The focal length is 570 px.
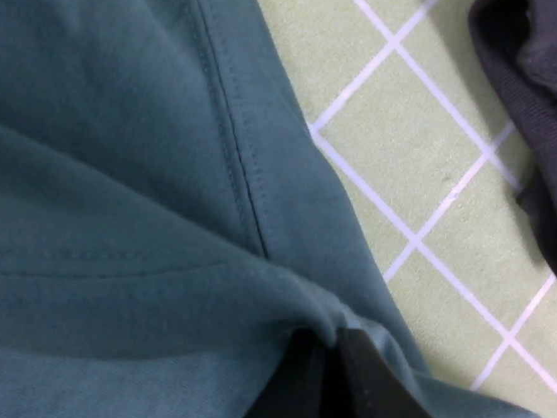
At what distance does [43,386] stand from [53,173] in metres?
0.051

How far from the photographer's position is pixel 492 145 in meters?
0.183

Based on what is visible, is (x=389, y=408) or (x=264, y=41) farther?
(x=264, y=41)

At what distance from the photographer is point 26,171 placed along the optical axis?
13.9cm

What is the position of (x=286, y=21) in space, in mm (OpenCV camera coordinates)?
(2, -53, 165)

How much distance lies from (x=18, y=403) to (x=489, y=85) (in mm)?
162

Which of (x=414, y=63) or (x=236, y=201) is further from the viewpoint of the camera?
(x=414, y=63)

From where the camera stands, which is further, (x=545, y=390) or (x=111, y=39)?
(x=545, y=390)

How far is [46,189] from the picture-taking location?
0.139 m

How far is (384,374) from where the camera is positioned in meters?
0.092

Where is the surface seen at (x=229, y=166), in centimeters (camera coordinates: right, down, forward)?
(-1.3, -1.1, 15.1)

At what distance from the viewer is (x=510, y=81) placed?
0.172 m

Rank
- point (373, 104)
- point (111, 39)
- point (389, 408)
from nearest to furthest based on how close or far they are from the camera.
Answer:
point (389, 408) → point (111, 39) → point (373, 104)

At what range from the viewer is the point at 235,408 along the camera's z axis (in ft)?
0.497

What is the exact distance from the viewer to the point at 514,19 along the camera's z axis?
0.535 feet

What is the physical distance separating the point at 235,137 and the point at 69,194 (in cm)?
4.3

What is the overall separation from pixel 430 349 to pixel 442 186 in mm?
52

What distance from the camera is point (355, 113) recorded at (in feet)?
0.559

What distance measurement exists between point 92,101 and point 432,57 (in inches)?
4.00

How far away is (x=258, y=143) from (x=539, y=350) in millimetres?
119

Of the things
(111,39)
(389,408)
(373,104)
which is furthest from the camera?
(373,104)

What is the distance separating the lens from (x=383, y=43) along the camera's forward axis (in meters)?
0.173

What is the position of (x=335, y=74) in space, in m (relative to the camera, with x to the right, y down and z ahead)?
(0.017, -0.040, 0.169)
